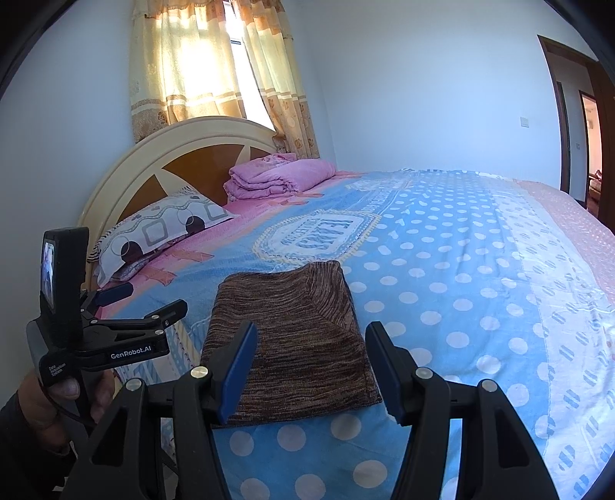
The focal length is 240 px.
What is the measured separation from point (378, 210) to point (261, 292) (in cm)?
47.2

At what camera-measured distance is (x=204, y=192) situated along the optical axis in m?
1.146

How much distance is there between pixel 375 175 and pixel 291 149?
68.9 centimetres

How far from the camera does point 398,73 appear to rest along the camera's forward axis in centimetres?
155.3

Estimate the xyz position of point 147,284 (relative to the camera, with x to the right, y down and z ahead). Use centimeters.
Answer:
(-42.6, 5.0, 51.0)

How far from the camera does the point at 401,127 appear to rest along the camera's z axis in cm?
184.3

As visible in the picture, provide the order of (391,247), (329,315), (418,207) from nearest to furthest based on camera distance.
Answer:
1. (329,315)
2. (391,247)
3. (418,207)

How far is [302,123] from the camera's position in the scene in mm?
1660

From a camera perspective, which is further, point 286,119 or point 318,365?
point 286,119

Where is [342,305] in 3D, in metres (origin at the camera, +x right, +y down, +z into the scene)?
(0.043, 0.054, 0.309)

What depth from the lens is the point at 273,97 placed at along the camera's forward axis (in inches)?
51.79

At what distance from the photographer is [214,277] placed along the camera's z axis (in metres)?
0.481

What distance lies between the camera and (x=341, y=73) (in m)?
1.797

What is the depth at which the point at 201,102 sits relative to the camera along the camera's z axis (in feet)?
3.353

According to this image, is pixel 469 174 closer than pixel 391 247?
No

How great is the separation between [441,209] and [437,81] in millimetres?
1861

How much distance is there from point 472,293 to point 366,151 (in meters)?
2.216
